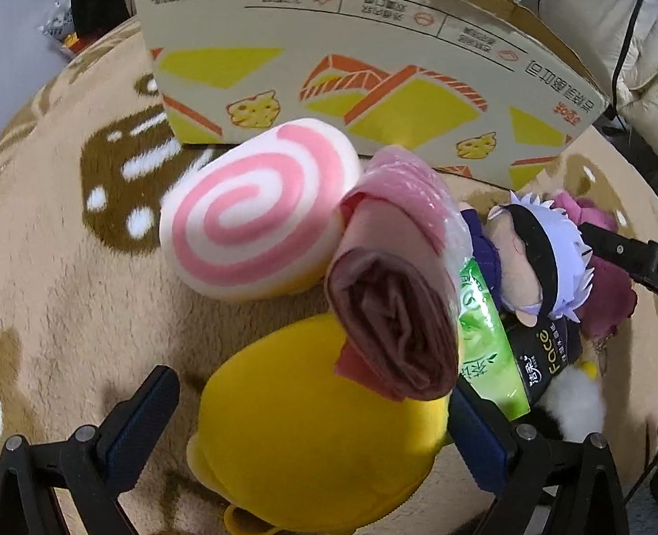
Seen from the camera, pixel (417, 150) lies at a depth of 16.4 cm.
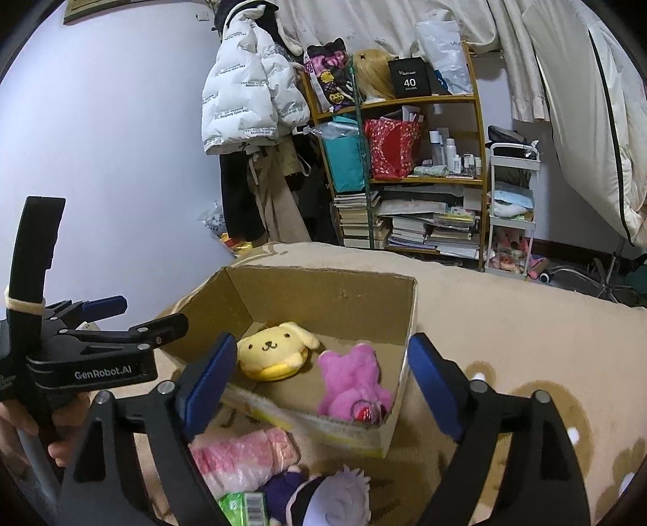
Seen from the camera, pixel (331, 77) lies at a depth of 79.5 cm.
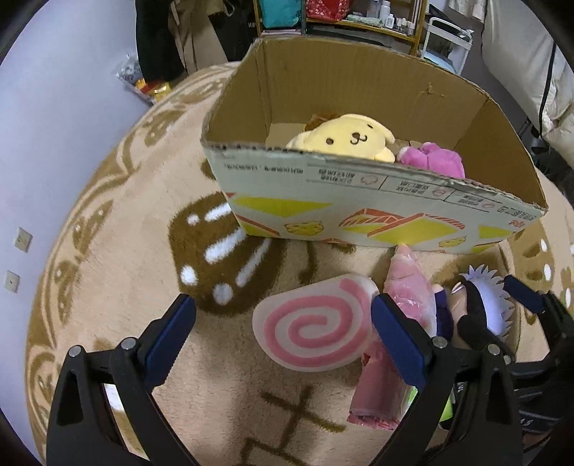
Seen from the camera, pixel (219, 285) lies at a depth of 17.6 cm.
